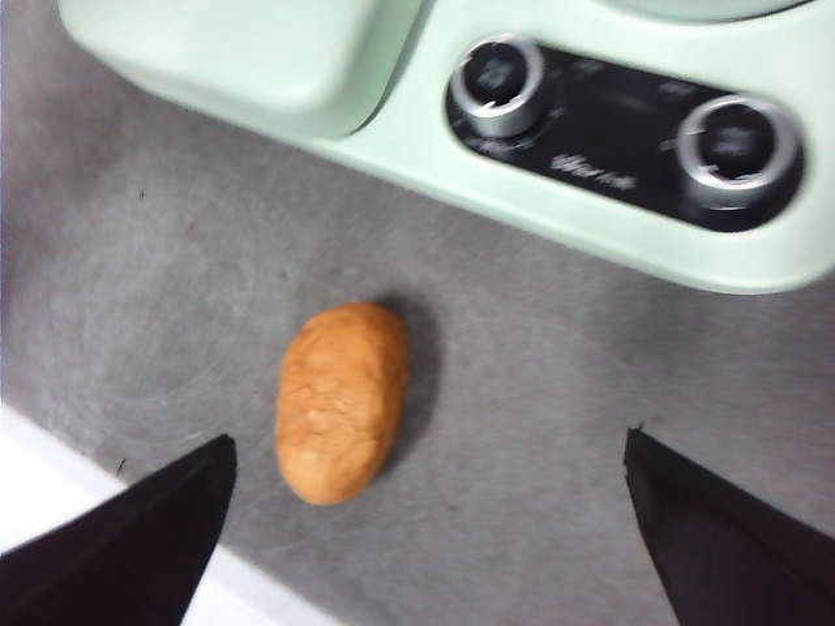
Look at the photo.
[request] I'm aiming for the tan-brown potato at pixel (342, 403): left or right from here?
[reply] left
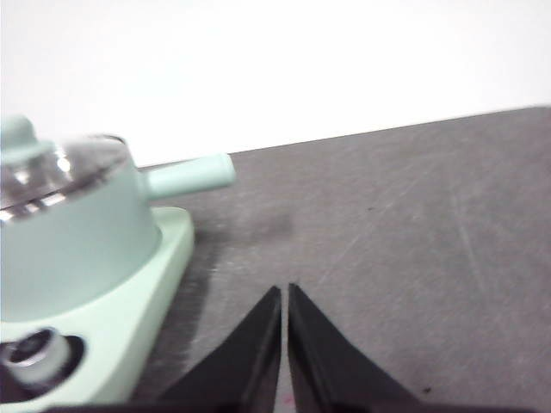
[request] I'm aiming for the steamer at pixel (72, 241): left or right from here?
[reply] left
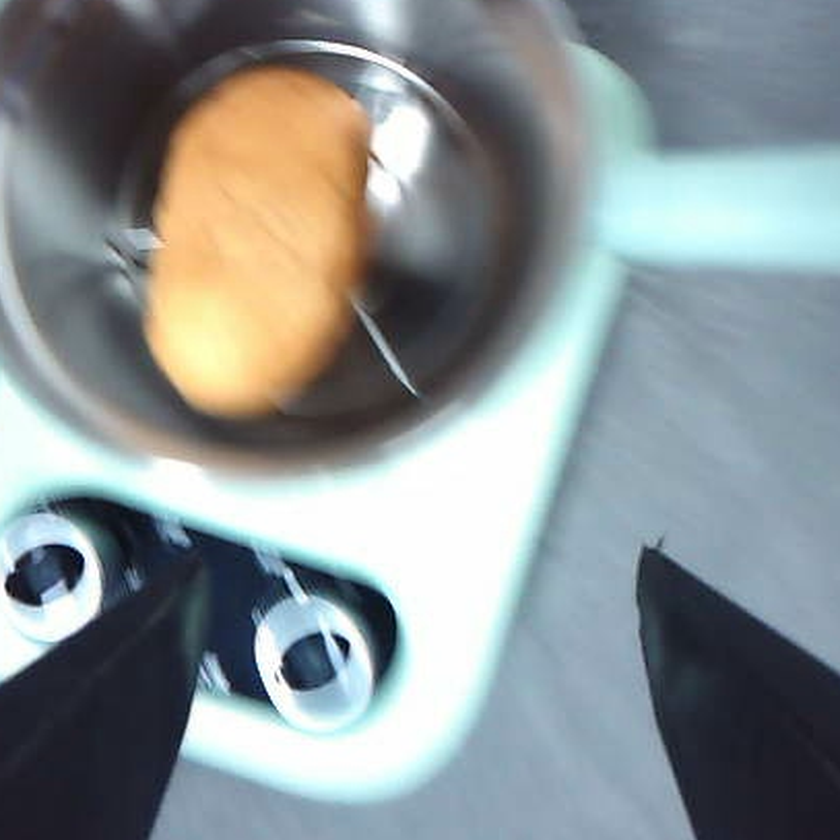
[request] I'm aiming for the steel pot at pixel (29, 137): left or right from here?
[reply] left
